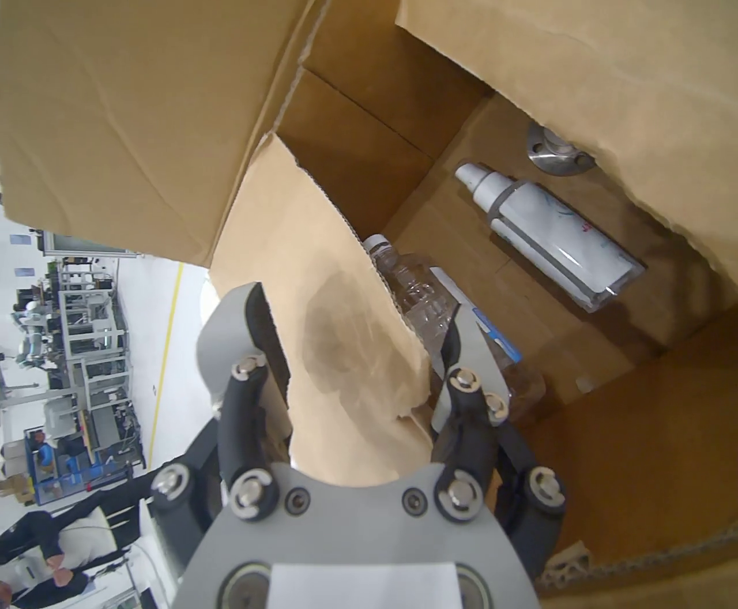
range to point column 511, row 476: 0.07 metres
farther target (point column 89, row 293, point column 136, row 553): point column 89, row 293
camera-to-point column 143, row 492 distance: 1.52 metres
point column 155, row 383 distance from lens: 3.13 metres
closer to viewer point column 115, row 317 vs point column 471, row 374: point column 471, row 374
